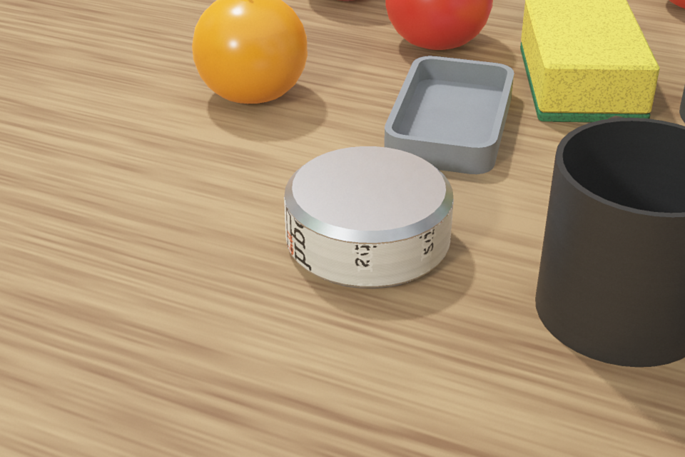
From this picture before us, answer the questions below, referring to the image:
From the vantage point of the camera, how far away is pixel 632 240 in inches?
16.22

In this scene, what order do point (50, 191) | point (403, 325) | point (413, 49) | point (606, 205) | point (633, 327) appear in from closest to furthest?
1. point (606, 205)
2. point (633, 327)
3. point (403, 325)
4. point (50, 191)
5. point (413, 49)

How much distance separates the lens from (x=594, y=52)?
2.032ft

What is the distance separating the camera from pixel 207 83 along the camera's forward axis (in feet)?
2.061

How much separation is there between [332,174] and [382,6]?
0.978 ft

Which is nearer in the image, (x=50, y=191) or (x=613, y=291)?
(x=613, y=291)

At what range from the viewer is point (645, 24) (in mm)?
745

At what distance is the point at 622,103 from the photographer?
24.34 inches

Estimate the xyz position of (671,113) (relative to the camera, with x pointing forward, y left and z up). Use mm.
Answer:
(637, -208, 73)

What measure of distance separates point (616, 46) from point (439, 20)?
0.386ft

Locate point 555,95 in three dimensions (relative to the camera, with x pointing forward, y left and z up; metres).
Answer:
(0.616, -0.130, 0.081)

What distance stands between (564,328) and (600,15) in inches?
11.27

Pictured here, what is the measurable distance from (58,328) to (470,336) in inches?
7.56

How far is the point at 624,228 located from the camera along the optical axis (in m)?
0.410

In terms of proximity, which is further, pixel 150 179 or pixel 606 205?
pixel 150 179

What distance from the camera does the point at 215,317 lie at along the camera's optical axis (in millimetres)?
478

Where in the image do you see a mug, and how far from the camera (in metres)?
(616,248), 0.418 metres

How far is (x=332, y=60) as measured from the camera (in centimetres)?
69.8

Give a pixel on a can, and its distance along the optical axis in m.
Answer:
[368, 216], 0.484 m
